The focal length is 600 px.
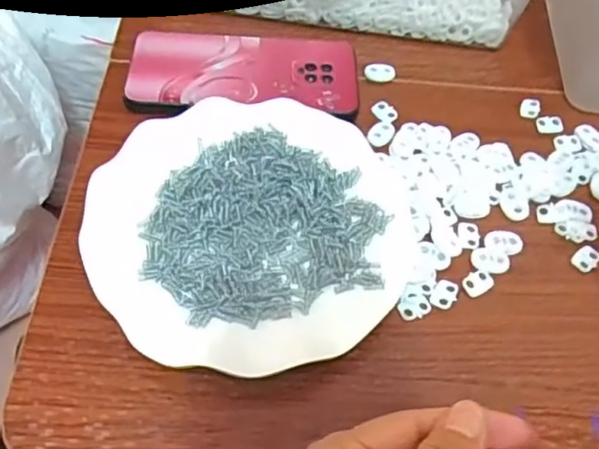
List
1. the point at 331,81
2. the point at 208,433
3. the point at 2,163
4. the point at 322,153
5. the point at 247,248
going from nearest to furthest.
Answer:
the point at 208,433 < the point at 247,248 < the point at 322,153 < the point at 331,81 < the point at 2,163

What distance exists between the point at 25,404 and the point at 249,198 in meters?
0.166

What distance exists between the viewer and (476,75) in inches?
18.53

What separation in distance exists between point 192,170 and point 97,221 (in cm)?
6.8

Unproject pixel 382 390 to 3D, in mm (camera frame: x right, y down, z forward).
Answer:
(44, 88, 319)

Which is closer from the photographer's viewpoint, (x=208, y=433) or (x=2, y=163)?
(x=208, y=433)

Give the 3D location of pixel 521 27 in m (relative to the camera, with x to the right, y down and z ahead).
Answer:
(0.185, -0.165, 0.509)

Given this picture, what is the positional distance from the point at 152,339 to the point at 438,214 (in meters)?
0.191

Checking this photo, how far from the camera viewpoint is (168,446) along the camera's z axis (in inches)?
11.58

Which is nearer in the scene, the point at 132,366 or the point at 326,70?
the point at 132,366

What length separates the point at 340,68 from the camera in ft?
1.446

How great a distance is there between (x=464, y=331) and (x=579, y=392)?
0.066m

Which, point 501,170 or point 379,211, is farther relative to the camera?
point 501,170

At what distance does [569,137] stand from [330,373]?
249 mm

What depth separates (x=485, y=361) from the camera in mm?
333

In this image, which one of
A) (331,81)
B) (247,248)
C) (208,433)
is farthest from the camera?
(331,81)

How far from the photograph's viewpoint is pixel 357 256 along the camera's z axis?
346mm

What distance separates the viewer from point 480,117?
1.441 ft

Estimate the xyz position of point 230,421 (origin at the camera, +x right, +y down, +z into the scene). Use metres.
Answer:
(-0.035, 0.101, 0.305)

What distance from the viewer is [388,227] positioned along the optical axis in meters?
0.356

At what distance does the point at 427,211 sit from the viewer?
1.244 ft

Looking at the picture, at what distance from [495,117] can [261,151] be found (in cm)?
17.8

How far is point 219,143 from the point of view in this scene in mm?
385
